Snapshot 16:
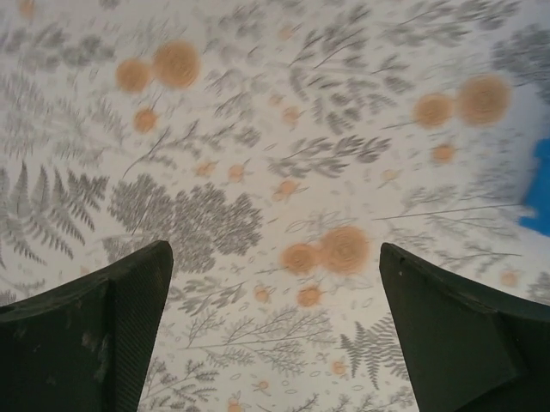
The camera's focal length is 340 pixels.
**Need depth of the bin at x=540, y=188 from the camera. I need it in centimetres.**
27.4

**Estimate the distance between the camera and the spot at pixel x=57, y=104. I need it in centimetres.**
30.1

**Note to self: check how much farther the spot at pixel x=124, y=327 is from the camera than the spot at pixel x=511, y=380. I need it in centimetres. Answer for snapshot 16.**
3.8

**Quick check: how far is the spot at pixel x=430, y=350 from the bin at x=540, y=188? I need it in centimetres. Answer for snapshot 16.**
25.4

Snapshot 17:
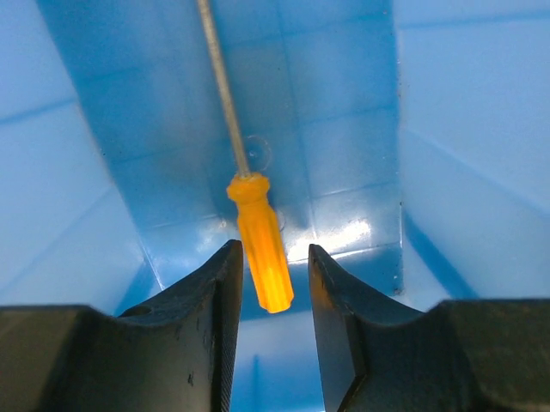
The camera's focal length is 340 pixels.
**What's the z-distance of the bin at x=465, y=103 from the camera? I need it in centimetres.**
9.3

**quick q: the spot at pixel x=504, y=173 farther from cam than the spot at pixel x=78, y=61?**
No.

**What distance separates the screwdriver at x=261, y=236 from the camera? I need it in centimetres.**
14.4

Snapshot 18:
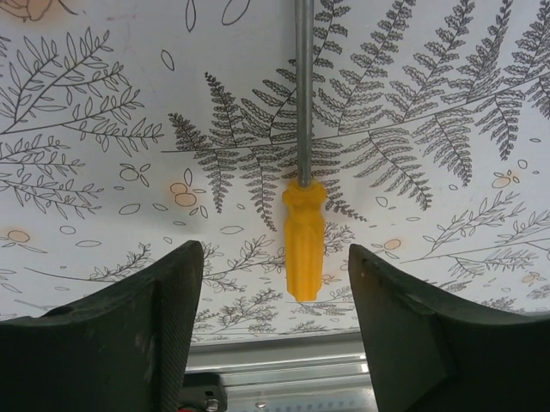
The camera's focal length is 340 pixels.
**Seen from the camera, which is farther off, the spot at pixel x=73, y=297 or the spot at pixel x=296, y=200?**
spot at pixel x=73, y=297

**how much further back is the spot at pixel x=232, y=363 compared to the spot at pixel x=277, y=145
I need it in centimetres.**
13.5

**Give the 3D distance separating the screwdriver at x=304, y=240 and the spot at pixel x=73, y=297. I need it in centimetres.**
13.4

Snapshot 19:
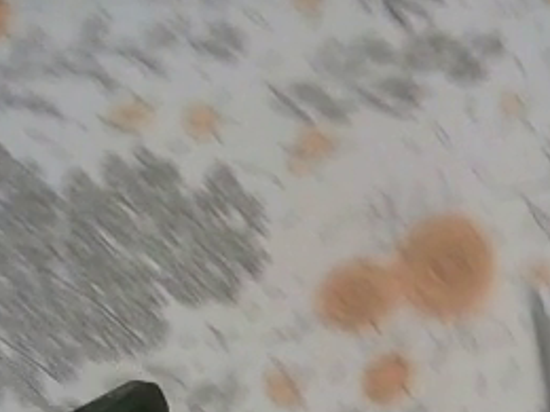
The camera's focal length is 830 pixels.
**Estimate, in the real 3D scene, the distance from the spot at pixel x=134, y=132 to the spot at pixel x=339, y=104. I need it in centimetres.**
8.6

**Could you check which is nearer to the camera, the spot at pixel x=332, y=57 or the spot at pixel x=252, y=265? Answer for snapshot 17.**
spot at pixel x=332, y=57

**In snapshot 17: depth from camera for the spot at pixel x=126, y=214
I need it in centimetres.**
15.3

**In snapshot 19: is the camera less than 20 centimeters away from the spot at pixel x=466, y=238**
No.

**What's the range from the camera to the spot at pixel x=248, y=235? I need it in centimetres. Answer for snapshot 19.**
35.7

